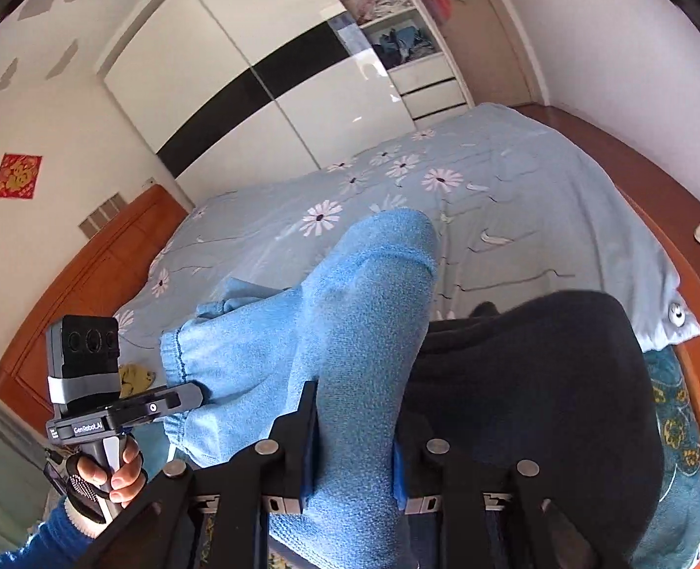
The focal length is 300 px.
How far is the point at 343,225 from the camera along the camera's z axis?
0.92 metres

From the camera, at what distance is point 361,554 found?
0.201ft

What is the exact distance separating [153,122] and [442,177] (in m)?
2.15

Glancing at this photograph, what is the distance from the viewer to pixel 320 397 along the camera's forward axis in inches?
3.41

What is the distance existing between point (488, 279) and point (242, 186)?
1.99m

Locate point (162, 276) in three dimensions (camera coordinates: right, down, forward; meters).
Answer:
(-0.968, -0.063, 1.349)

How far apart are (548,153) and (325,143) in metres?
1.45

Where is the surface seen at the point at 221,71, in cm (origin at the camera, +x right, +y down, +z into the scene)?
(-80.1, -138.6, 144.5)

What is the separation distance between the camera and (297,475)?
0.06 m

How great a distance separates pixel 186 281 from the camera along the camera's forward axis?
51.16 inches

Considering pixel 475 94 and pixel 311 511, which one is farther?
pixel 475 94

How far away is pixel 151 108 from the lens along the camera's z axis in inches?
62.84

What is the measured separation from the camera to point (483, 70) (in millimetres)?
2345

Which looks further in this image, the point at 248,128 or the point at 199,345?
the point at 248,128

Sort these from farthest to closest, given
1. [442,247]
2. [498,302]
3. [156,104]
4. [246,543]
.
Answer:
[156,104] > [442,247] > [498,302] > [246,543]

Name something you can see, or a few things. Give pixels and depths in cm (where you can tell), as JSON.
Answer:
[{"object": "pale blue daisy-print bedspread", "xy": [519, 219], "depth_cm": 50.4}, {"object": "dark navy garment", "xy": [544, 387]}]

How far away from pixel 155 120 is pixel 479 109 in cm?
214.3

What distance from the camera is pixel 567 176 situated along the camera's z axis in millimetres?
509
